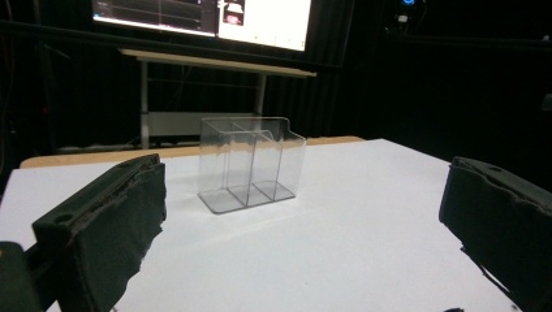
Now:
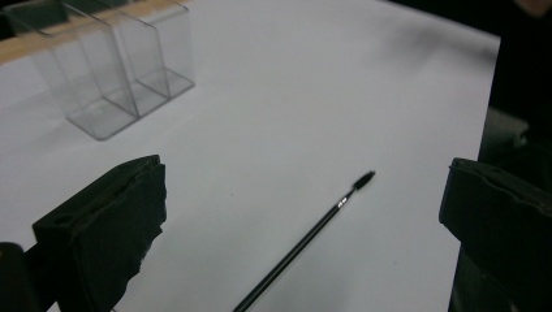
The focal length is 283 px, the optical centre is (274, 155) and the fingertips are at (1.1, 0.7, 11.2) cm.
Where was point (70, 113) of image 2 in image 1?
[202, 192]
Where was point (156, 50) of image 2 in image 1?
[276, 169]
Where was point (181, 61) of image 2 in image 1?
[289, 180]
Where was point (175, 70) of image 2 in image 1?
[282, 184]
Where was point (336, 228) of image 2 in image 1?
out of view
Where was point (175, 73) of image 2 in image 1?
[282, 186]
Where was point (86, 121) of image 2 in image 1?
[210, 199]
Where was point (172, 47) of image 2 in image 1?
[287, 167]
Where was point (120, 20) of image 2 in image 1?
[262, 143]
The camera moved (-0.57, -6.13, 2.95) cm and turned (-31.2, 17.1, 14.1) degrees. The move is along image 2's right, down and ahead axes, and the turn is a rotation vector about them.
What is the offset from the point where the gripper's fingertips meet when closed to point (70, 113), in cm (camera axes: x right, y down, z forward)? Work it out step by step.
Same point in image 1: (202, 192)
Lens distortion: small
Corrected for the turn = (202, 192) rotated by (31.2, -17.1, -14.1) degrees = (84, 58)
Disparity in y = 58 - 113 = -55 px
Pixels from centre = 58 - 155 = -97 px
Depth = (focal length × move down - pixels from centre × move ahead) / disparity = (283 × (-6.13) - (-97) × 2.95) / (-55) = (-1734.79 - (-286.15)) / (-55) = -1448.64 / (-55) = 26.3 cm
Right of the camera ≈ -19.2 cm
Down from the camera ≈ -3.9 cm
Offset = (right, down, depth) - fingertips = (-19.2, -3.9, 26.3) - (1.1, 0.7, 11.2) = (-20.3, -4.6, 15.1) cm
Would the fingertips close on that exact spot? no
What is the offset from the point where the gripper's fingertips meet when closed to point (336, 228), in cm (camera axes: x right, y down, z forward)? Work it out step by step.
Same point in image 1: out of view, so can't triangulate
Depth by eye ≈ 22.4 cm
Right of the camera = (x - centre x) × depth / focal length = (336 - 274) × 22.4 / 283 = 4.9 cm
Down from the camera = (y - centre y) × depth / focal length = (228 - 155) × 22.4 / 283 = 5.8 cm
Offset = (right, down, depth) - fingertips = (4.9, 5.8, 22.4) - (1.1, 0.7, 11.2) = (3.8, 5.1, 11.2) cm
Would the fingertips close on that exact spot? no
